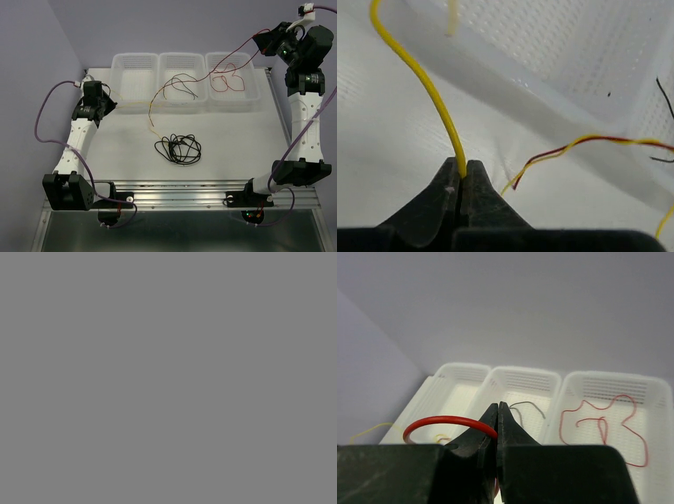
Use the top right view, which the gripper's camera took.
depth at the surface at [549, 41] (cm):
41.5
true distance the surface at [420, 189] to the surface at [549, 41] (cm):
22.6
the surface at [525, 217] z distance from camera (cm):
42.0
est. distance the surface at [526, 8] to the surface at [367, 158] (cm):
24.0
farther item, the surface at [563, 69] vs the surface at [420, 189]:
surface at [563, 69]
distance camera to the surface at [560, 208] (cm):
44.6
